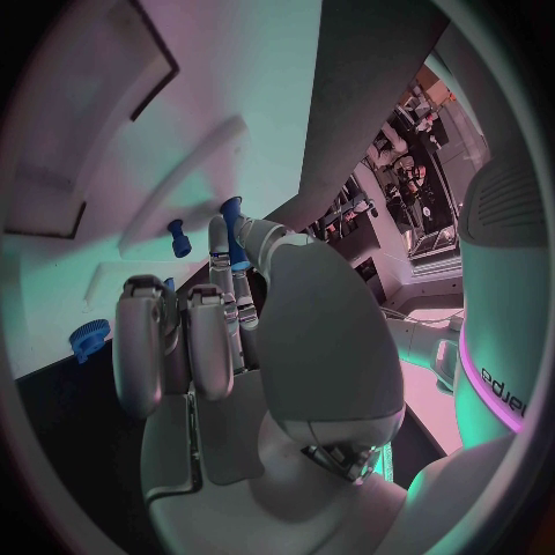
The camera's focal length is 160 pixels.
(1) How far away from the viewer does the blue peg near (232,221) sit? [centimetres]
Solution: 11.8
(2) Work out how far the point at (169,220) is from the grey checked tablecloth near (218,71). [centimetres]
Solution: Not in this picture
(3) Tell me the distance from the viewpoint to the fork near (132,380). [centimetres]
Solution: Not in the image
